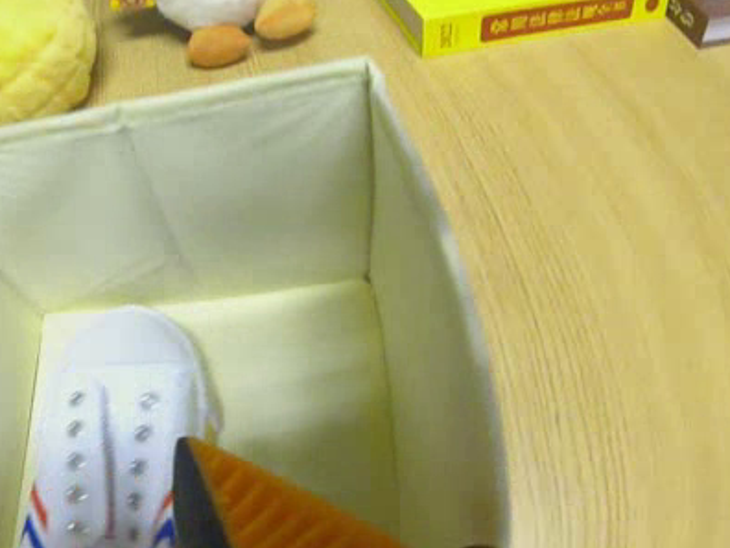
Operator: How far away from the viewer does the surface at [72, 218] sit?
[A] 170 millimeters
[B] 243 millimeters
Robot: B
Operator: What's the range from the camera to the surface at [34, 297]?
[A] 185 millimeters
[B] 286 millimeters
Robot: B
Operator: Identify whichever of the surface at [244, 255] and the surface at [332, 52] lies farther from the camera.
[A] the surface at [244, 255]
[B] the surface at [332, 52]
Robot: B
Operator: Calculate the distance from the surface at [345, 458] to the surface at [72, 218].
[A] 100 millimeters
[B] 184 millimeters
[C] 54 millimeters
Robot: B
